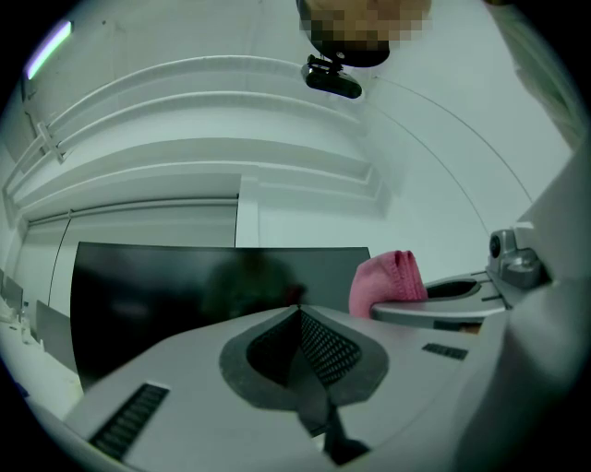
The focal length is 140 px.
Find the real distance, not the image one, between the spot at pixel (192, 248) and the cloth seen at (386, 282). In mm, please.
It comes to 244 mm.
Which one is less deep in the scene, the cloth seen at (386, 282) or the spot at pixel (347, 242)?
It's the cloth seen at (386, 282).
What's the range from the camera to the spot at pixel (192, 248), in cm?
Somewhere near 18.0 cm.
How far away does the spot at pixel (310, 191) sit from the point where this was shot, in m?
The camera is 0.833 m from the spot at pixel (310, 191).
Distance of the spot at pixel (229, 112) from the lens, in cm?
It's roughly 79.2 cm from the lens.
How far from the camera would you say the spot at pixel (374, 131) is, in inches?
Estimated at 38.9 in.
